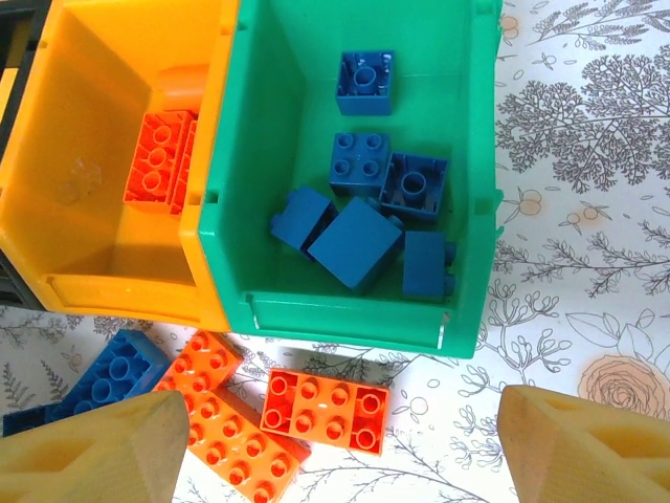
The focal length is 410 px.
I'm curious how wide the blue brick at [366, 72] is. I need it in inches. about 1.2 in
